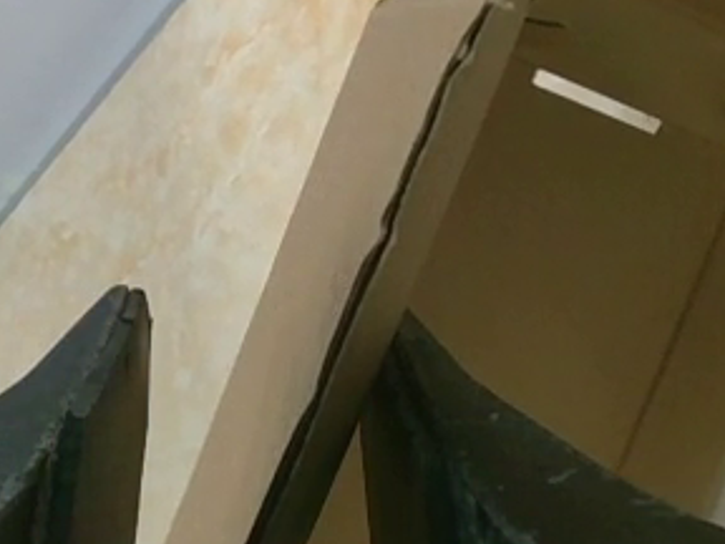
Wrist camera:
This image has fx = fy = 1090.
Relative to the camera, the spot at (202, 411) sits at a depth of 556 millimetres.
Measured from the camera, the spot at (658, 104) is 269 millimetres away.
From the look of it, the spot at (404, 149) is 123 millimetres from the camera.
The estimated depth of the spot at (207, 76) from the camera is 607 millimetres.
The 3D distance between the spot at (602, 492) and the spot at (202, 411) comes to 485 millimetres.
The spot at (378, 348) and the spot at (207, 76) sit about 508 millimetres from each other.
Seen from the camera, the spot at (602, 492) lies at a depth of 84 millimetres.
